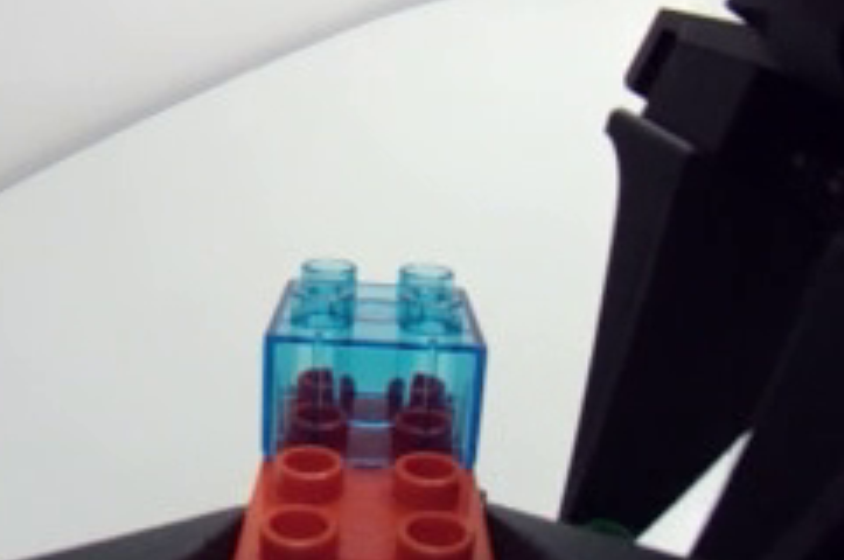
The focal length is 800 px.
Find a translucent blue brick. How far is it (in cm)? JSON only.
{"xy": [376, 355], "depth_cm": 10.9}
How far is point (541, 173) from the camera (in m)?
0.501
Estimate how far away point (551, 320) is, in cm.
38.5
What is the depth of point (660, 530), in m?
0.278
